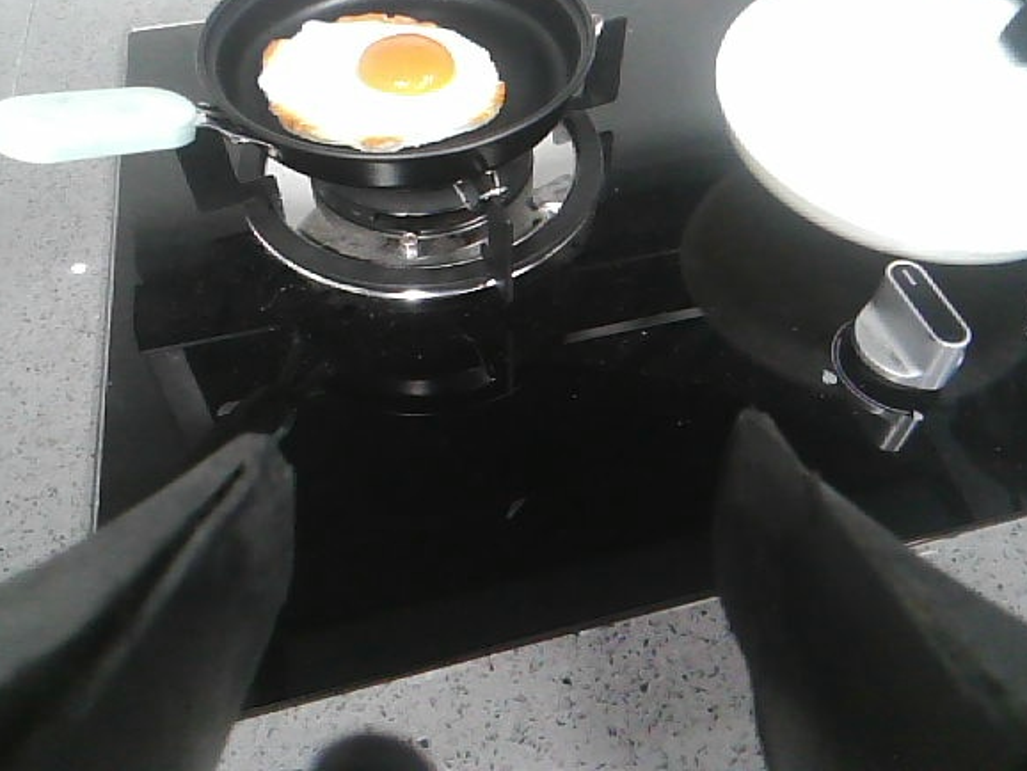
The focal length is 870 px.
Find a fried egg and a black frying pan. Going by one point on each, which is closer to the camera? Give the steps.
Fried egg: pixel (382, 75), depth ≈ 36.7 cm
Black frying pan: pixel (402, 0), depth ≈ 42.3 cm
Compare the depths: 36.7 < 42.3
Answer: fried egg
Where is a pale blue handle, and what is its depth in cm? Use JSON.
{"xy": [89, 121], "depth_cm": 28.7}
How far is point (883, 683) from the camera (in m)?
0.076
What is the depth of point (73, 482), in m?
0.327
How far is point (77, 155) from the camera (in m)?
0.286
